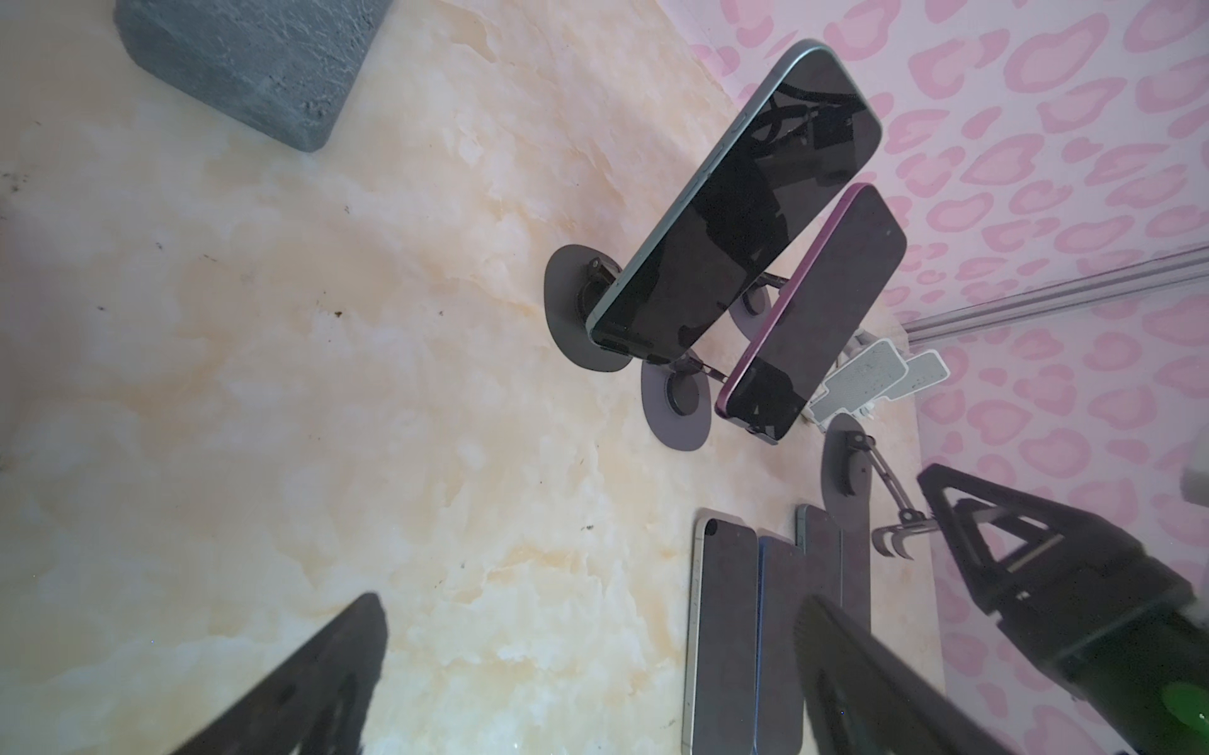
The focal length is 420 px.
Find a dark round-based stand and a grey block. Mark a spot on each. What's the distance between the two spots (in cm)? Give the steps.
Dark round-based stand: at (577, 284), depth ≈ 28.2 cm
Grey block: at (266, 58), depth ≈ 16.2 cm
Offset across the image ≈ 12.9 cm
Depth offset = 28.2 - 16.2 = 12.0 cm
Straight-line distance = √(offset across the image² + depth offset²) = √(12.9² + 12.0²) = 17.6 cm
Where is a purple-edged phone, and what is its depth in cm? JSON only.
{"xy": [850, 263], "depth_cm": 25.2}
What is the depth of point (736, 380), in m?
0.25
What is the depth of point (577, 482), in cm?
25.5
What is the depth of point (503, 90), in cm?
27.4
